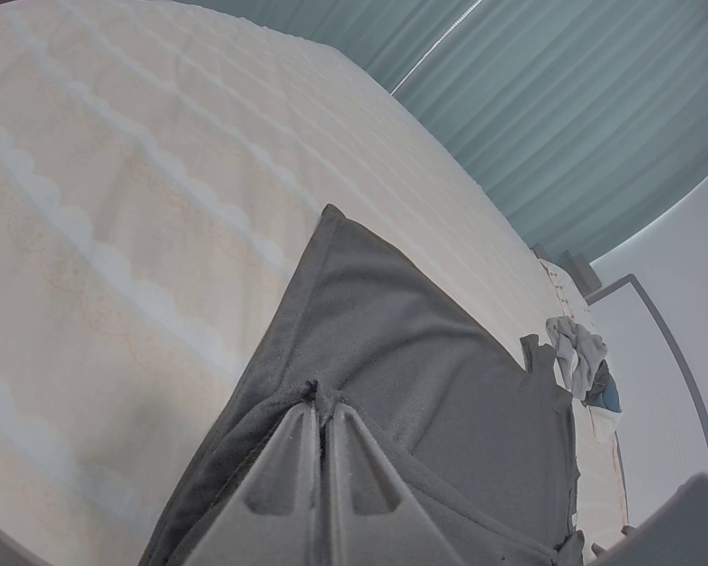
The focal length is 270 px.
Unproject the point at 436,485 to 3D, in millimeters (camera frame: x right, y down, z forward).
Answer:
(57, 134, 156)

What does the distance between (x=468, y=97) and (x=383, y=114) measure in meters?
0.935

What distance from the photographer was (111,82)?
0.137m

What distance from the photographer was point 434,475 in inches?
6.31

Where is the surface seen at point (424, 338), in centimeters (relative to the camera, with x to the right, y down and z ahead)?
(6.0, 4.7, 23.1)

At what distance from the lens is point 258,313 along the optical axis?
0.480ft

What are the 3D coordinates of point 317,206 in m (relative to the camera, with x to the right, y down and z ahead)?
(-0.032, -0.067, 0.234)

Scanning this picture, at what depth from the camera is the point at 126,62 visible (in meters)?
0.155

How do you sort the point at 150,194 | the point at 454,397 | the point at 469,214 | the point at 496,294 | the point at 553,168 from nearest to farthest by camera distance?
the point at 150,194 < the point at 454,397 < the point at 496,294 < the point at 469,214 < the point at 553,168

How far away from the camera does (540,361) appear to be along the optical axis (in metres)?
0.425

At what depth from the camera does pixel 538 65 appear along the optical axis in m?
1.020

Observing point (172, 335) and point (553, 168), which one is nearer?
point (172, 335)

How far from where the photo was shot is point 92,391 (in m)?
0.074

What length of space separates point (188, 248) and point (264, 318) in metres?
0.058

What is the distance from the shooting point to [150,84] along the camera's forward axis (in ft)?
0.541

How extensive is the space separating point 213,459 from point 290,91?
1.450 feet

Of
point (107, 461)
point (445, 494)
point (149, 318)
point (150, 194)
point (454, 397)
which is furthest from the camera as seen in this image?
point (454, 397)

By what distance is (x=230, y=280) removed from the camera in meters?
0.143

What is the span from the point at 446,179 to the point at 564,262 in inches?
63.59

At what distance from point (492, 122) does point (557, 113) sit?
38.2 centimetres

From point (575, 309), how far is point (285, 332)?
1426 mm

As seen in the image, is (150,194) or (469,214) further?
(469,214)

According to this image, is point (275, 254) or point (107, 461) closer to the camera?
point (107, 461)
